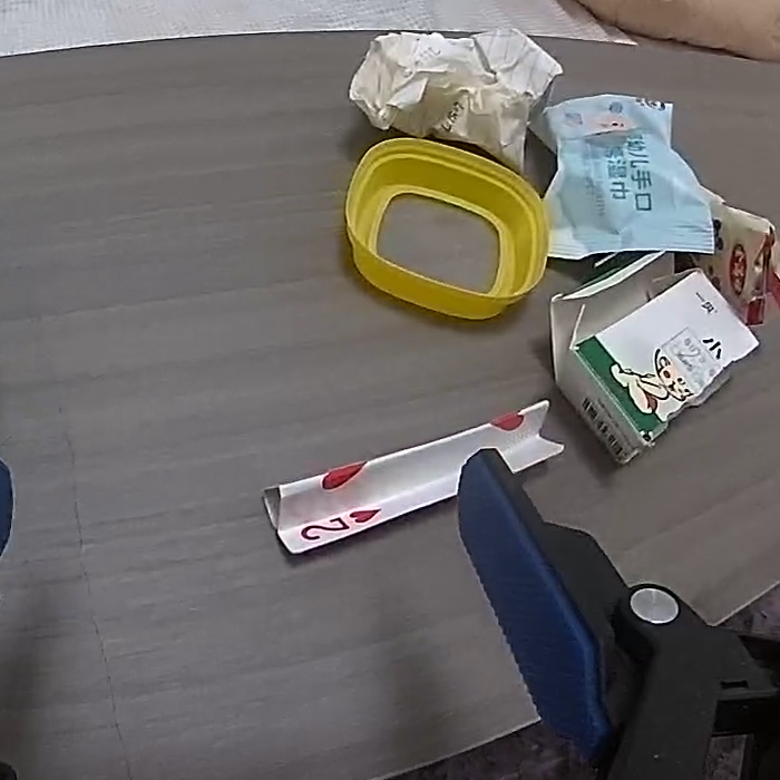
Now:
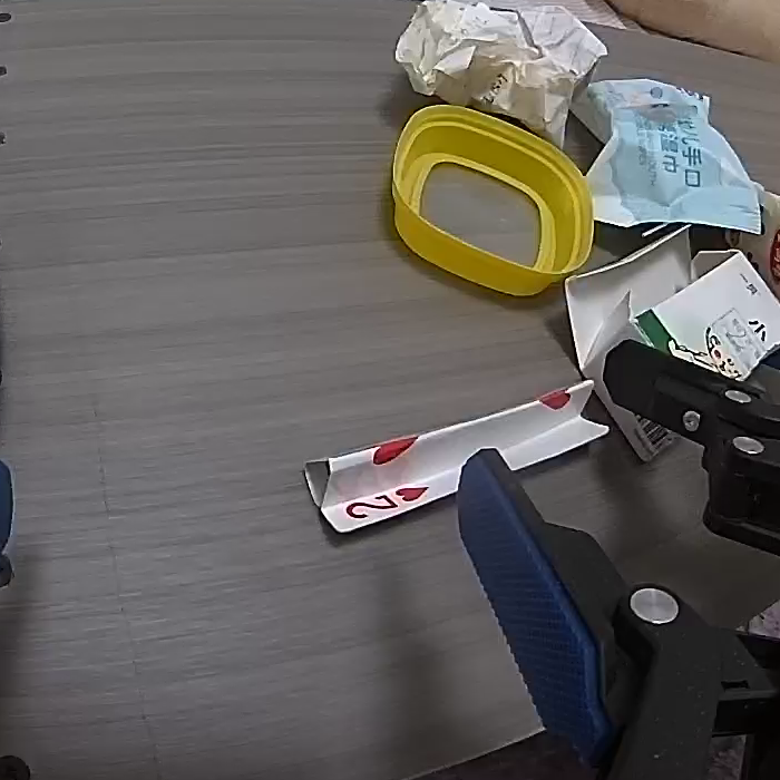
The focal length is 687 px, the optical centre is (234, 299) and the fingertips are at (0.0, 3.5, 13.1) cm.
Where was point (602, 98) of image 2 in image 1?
[554, 124]
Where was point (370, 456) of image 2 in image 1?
[320, 482]
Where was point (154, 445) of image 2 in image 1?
[123, 479]
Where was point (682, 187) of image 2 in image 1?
[632, 213]
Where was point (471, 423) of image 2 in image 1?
[423, 447]
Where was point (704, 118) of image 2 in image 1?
[664, 132]
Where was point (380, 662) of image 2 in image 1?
[335, 673]
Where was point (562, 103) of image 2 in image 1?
[518, 125]
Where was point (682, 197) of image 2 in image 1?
[632, 224]
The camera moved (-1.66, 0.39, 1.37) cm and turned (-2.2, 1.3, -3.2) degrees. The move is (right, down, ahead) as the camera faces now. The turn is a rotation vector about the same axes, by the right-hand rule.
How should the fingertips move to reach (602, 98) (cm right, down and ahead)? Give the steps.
In image 1: (554, 124)
Lens distortion: too large to triangulate
Depth ≈ 24.5 cm
Right of the camera ≈ 15.2 cm
Down from the camera ≈ -8.3 cm
From the fingertips = (right, down, depth) - fingertips = (15.2, -8.3, 24.5) - (0.0, 3.5, 13.1) = (15.2, -11.8, 11.4) cm
Between the fingers? no
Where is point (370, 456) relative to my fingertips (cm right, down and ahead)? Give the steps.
In image 1: (320, 482)
Lens distortion: small
Without the rotation = (320, 482) rotated by (2.2, -1.3, 3.2) degrees = (294, 458)
Parallax in x = 294 - 370 = -76 px
Pixels from centre = 294 - 234 = 60 px
Depth = (focal length × move right - pixels from centre × move ahead) / parallax = (687 × (-1.66) - 60 × 1.37) / (-76) = (-1140.42 - 82.2) / (-76) = -1222.62 / (-76) = 16.1 cm
Right of the camera ≈ 3.3 cm
Down from the camera ≈ 3.8 cm
From the fingertips = (right, down, depth) - fingertips = (3.3, 3.8, 16.1) - (0.0, 3.5, 13.1) = (3.3, 0.3, 3.0) cm
Between the fingers? no
